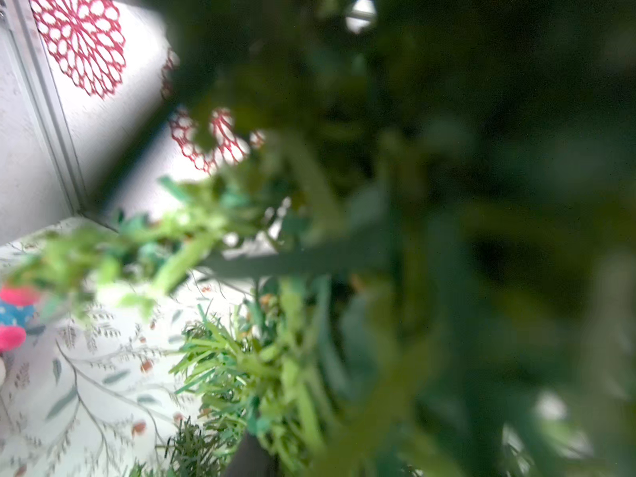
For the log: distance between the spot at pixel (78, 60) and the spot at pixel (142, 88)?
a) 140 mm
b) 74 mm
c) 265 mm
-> a
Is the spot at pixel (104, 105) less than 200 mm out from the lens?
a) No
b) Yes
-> a
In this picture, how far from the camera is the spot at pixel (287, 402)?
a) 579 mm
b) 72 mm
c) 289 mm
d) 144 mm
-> b
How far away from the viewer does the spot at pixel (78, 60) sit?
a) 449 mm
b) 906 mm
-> a
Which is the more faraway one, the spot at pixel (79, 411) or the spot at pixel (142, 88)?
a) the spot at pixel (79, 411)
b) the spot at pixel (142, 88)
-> b
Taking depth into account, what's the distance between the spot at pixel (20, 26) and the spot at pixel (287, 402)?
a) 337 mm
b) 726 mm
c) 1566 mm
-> b
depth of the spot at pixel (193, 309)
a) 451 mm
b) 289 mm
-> a
